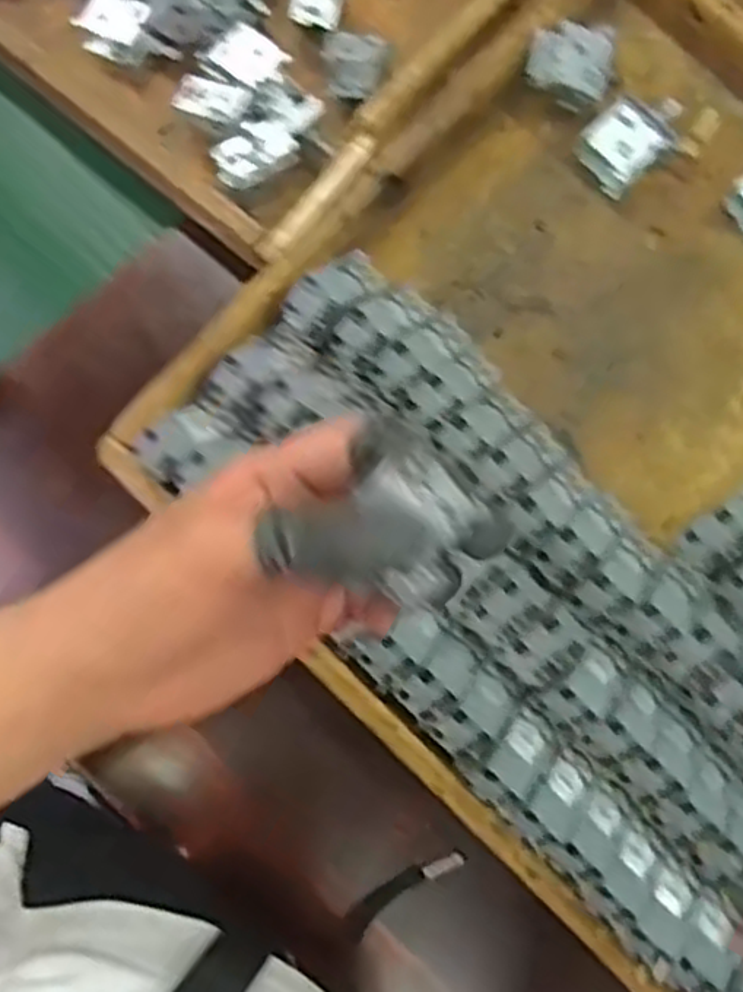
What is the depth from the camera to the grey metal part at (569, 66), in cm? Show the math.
Edges: (571, 20), (571, 111)
Actual size parallel to the image plane ≈ 4.8 cm
Size in pixels = 111 − 20 = 91 px
Focal length ≈ 910 px
Distance from the camera = focal length × actual size / size in pixels = 910 × 4.8 / 91 = 48.0 cm
